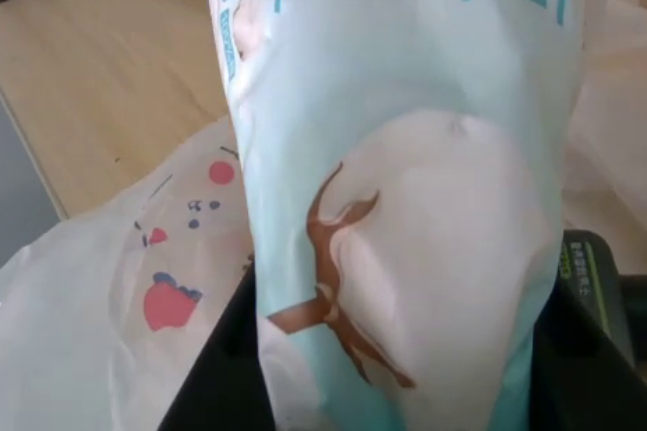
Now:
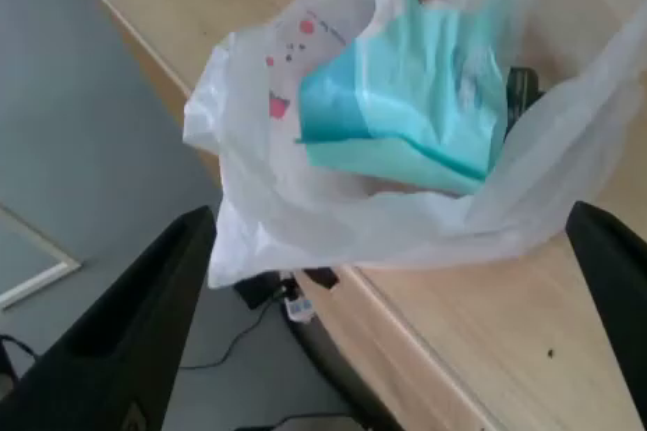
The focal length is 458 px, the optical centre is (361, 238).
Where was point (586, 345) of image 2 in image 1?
out of view
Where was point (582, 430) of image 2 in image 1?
out of view
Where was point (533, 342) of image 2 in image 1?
out of view
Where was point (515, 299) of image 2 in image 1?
out of view
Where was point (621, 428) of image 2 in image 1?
out of view
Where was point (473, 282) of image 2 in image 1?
out of view
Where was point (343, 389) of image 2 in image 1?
out of view
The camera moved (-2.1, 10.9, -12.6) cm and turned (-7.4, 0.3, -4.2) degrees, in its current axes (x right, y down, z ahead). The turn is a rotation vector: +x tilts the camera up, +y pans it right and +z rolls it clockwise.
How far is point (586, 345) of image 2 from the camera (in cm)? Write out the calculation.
Match in image 1: out of view, so can't triangulate
Estimated depth ≈ 24.0 cm
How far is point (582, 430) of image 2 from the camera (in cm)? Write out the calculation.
Match in image 1: out of view, so can't triangulate
Estimated depth ≈ 22.2 cm
